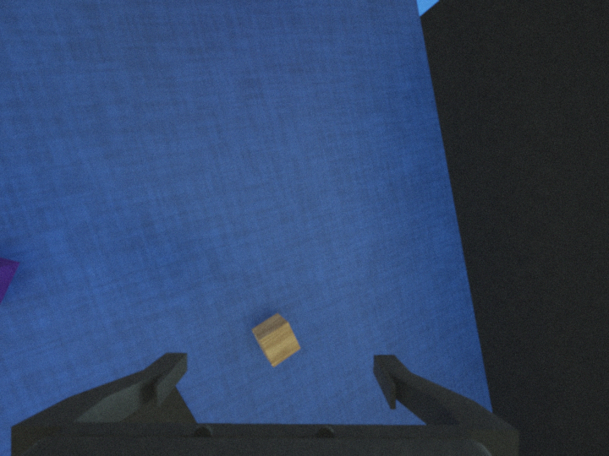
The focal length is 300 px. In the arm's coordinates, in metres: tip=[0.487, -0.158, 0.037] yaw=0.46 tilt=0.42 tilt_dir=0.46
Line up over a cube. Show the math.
Cube: pixel (276, 339)
Going straight down, the gripper lands at: (232, 301)
Offset right in the image ≈ 0.031 m
Offset up in the image ≈ -0.029 m
Image right, in the arm's axes = (cos(yaw), sin(yaw)) = (cos(0.46), sin(0.46)) = (0.896, 0.444)
Image up, in the arm's axes = (-sin(yaw), cos(yaw)) = (-0.444, 0.896)
Move = offset right × image right + offset up × image up = 0.031 × (0.896, 0.444) + (-0.029) × (-0.444, 0.896) = (0.041, -0.012) m
New position = tip + move = (0.487, -0.158) + (0.041, -0.012) = (0.528, -0.170) m
Distance to move = √(0.041² + (-0.012)²) = 0.043 m
Lined up already (within 0.02 m)? 0.043 ≥ 0.02, so no
